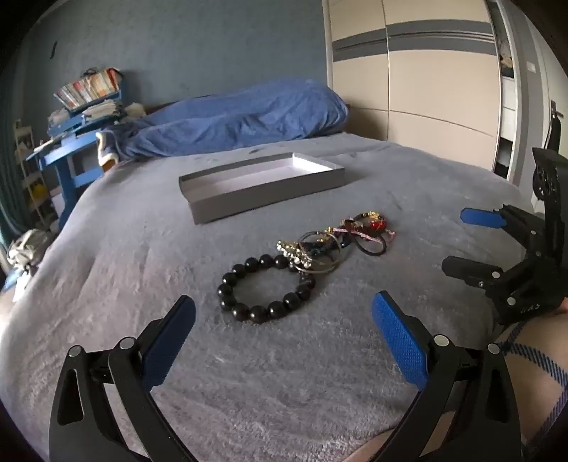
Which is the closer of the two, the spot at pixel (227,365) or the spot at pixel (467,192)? spot at pixel (227,365)
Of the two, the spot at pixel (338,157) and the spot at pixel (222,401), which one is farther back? spot at pixel (338,157)
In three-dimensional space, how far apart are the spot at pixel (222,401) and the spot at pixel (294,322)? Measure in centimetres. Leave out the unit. 8.2
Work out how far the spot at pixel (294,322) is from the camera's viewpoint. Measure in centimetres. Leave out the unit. 16.1
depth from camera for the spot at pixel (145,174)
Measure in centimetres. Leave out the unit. 65.0
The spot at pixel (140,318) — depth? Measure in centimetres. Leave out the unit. 16.0
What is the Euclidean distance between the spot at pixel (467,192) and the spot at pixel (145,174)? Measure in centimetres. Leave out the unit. 98.0
